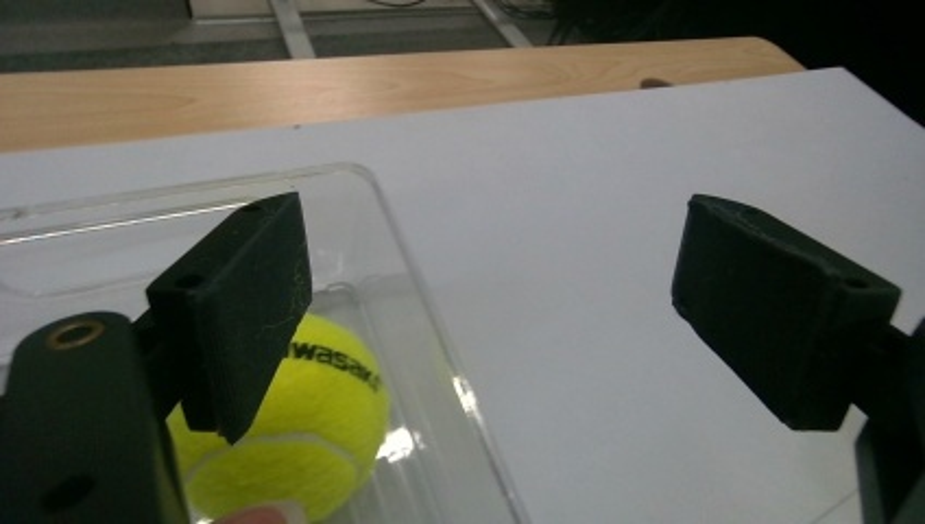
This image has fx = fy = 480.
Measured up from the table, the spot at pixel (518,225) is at 0 millimetres.
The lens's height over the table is 200 millimetres.
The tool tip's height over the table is 119 millimetres.
